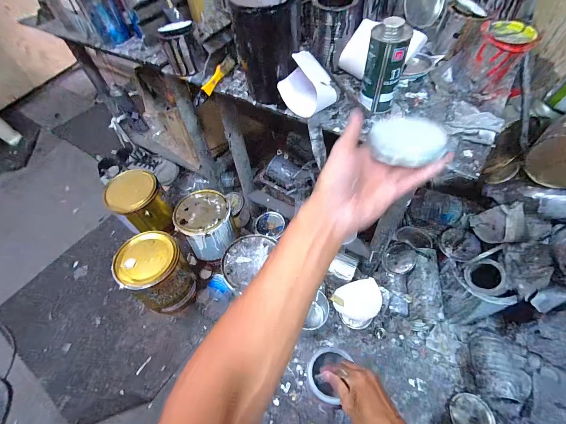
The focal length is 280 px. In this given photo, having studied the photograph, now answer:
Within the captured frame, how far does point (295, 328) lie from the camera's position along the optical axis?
0.267 metres

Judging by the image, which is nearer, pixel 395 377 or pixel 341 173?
pixel 341 173

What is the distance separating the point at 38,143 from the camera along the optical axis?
4.454ft

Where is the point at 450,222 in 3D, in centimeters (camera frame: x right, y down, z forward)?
(40.5, 2.5, 66.7)

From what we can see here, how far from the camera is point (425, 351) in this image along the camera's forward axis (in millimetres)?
719

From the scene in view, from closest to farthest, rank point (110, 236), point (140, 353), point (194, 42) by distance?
point (194, 42) < point (140, 353) < point (110, 236)

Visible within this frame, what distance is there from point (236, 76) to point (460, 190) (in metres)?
0.591

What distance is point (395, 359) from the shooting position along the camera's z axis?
71.5 centimetres

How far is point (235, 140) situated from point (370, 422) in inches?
25.77

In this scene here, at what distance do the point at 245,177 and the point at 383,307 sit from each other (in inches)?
20.94

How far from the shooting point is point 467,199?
0.668m

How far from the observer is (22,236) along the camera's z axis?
3.597ft

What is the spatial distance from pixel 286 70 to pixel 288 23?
0.062 m

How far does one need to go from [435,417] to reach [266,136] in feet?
3.339

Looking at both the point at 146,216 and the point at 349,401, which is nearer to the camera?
the point at 349,401

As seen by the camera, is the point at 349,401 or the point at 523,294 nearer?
the point at 349,401

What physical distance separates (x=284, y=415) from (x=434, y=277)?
0.496 m

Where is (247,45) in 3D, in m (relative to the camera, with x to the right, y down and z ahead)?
(-0.052, -0.245, 0.405)

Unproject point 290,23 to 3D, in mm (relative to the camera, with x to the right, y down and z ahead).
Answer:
(11, -264, 385)

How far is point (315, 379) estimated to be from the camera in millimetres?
599

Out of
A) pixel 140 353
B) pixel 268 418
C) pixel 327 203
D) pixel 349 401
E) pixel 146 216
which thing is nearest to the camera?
pixel 327 203

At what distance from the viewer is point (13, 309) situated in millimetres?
888

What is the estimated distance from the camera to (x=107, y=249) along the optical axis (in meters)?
0.986
